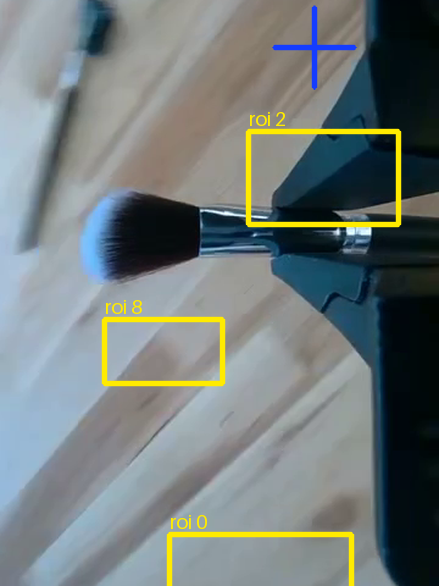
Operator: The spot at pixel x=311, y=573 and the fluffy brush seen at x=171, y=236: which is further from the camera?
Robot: the spot at pixel x=311, y=573
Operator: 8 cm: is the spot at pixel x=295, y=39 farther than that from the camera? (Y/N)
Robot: Y
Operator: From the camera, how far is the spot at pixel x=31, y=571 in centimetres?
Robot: 31.3 cm
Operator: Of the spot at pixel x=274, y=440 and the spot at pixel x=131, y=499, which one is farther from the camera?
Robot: the spot at pixel x=131, y=499
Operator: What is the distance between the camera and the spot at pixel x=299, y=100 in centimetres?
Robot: 19.1 cm
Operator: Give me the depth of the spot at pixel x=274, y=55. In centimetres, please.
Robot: 18.9 cm
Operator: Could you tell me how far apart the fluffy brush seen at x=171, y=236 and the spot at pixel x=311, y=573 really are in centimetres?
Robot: 25.8 cm
